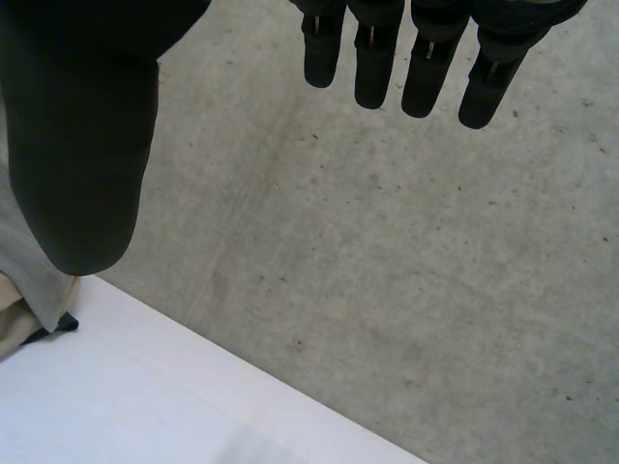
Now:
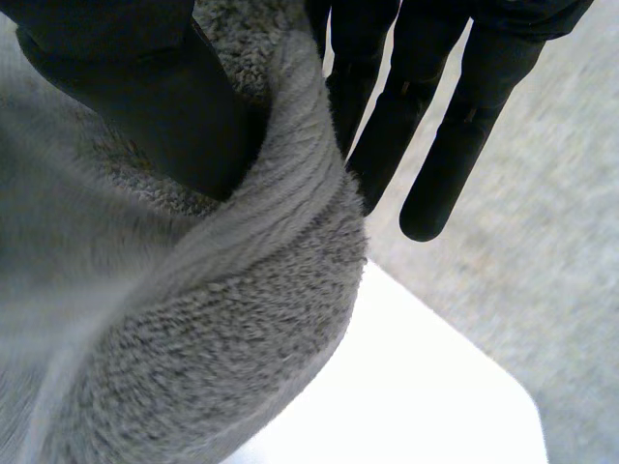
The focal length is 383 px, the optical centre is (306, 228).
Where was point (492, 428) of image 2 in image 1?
out of view
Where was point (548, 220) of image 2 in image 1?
[471, 321]
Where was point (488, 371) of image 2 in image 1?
out of view
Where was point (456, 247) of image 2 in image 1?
[395, 365]
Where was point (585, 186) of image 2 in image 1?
[491, 283]
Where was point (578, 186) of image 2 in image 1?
[485, 284]
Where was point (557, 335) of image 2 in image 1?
[513, 435]
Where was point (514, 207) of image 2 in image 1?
[437, 314]
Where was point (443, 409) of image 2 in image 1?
out of view
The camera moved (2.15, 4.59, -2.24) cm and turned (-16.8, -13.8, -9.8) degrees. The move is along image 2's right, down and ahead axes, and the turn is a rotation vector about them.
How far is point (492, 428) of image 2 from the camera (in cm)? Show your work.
Same point in image 1: out of view, so can't triangulate
Depth ~ 52.2 cm
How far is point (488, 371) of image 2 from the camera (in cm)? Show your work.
Same point in image 1: out of view, so can't triangulate
Depth ~ 65.4 cm
